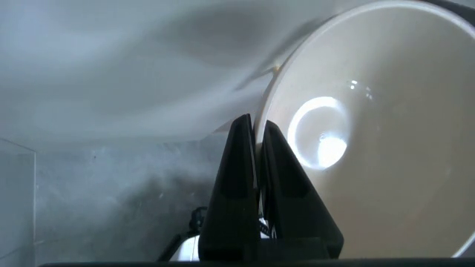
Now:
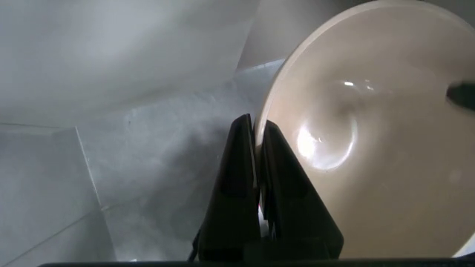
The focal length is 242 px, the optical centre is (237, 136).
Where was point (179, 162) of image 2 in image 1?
[134, 204]
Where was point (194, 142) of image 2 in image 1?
[153, 186]
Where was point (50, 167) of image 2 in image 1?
[6, 189]
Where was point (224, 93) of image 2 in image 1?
[189, 148]
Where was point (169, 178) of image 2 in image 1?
[120, 218]
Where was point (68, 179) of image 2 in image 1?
[16, 204]
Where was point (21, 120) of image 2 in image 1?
[13, 139]
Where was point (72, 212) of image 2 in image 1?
[10, 242]
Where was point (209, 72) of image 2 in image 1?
[191, 132]
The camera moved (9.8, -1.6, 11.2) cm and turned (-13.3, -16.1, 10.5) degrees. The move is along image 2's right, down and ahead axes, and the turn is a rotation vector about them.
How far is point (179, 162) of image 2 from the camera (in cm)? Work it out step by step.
Match in image 1: (134, 204)
Lens distortion: small
Corrected for the turn = (134, 204) rotated by (13.3, 16.1, -10.5) degrees = (217, 153)
Shift in x = 217 - 179 = 38 px
Pixels from centre = 217 - 237 = -20 px
Depth = (focal length * move right - pixels from centre * move ahead) / shift = (242 * 9.8 - (-20) * 11.2) / 38 = (2371.6 - (-224)) / 38 = 2595.6 / 38 = 68.3 cm
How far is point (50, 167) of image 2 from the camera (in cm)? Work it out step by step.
Match in image 1: (6, 189)
Lens distortion: too large to triangulate
Depth by eye: about 51.8 cm
